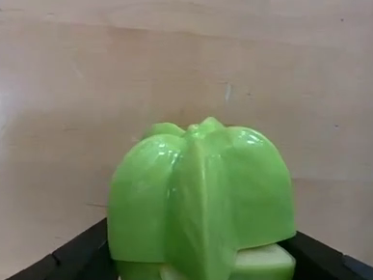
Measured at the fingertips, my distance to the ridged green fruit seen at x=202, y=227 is 0.035 m.
